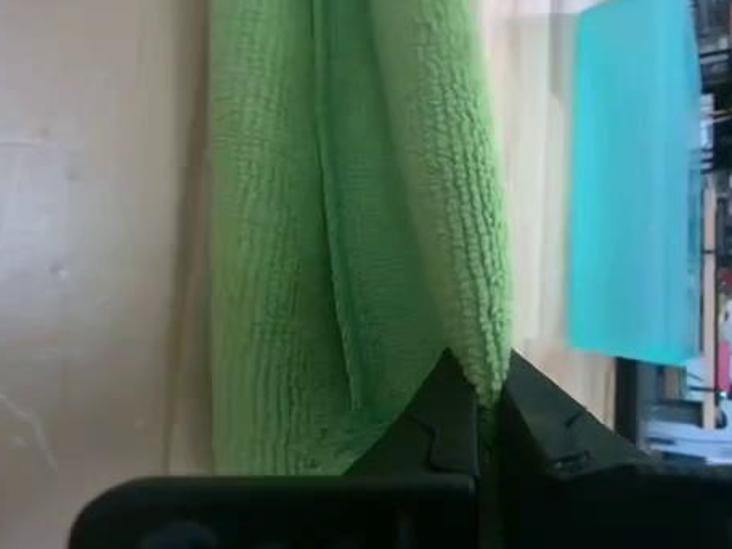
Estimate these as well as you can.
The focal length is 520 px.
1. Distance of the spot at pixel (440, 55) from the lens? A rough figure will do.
10 cm
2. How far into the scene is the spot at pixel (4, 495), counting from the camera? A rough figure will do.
8 cm
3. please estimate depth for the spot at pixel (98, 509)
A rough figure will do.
4 cm
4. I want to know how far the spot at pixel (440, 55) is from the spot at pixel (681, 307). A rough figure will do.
27 cm
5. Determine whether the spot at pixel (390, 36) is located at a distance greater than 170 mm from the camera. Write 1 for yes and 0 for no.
0
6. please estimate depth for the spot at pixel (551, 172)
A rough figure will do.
30 cm
